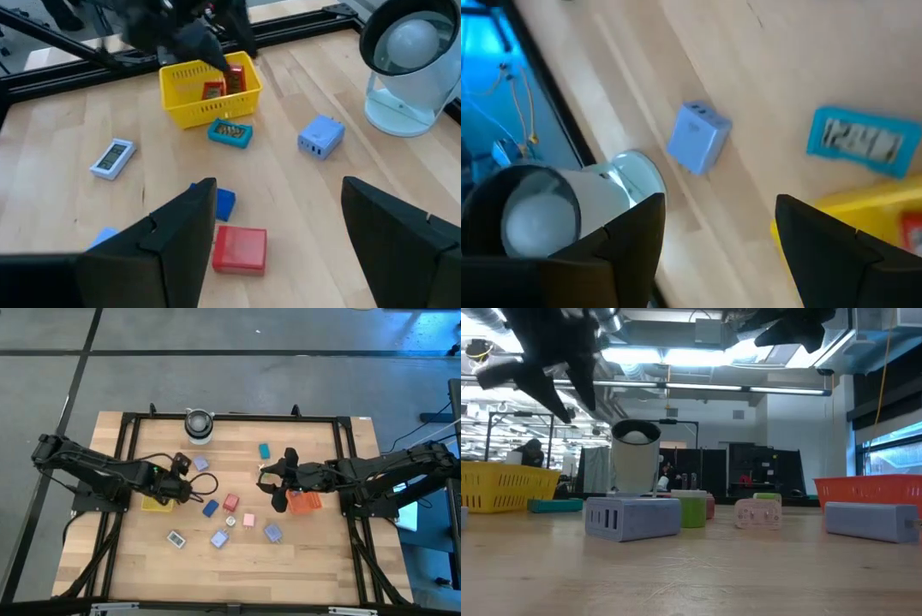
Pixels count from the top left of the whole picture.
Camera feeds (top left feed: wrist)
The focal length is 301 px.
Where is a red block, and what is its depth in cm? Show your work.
Position in the image: (240, 251)
Edges: (237, 273), (242, 227)
Span in the image = sqrt((242 - 237)^2 + (273 - 227)^2) = 46 px
True span ≈ 4.8 cm
Depth = focal length * true span / span in the image = 301 * 4.8 / 46 = 31.4 cm
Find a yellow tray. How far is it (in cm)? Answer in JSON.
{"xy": [201, 104], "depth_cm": 44.4}
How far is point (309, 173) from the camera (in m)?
0.414
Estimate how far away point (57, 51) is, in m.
0.667
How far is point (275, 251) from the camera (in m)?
0.344
